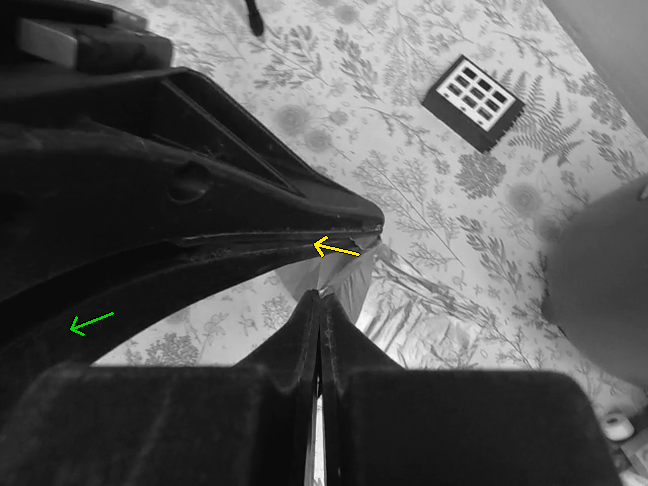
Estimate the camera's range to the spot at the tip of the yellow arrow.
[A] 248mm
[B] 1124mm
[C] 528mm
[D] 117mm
D
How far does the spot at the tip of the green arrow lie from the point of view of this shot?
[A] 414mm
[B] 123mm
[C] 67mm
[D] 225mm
C
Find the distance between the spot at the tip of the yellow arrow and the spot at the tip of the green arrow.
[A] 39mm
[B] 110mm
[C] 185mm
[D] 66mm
D
